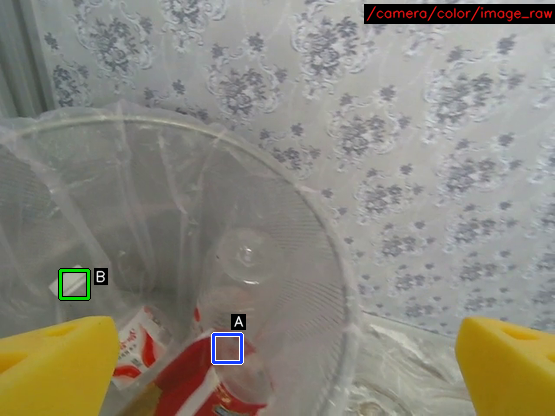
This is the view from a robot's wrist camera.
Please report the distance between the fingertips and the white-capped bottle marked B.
Approximately 28.7 centimeters
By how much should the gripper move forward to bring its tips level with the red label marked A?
Approximately 12.4 centimeters
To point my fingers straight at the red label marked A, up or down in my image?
Down
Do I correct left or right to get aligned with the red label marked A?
Left
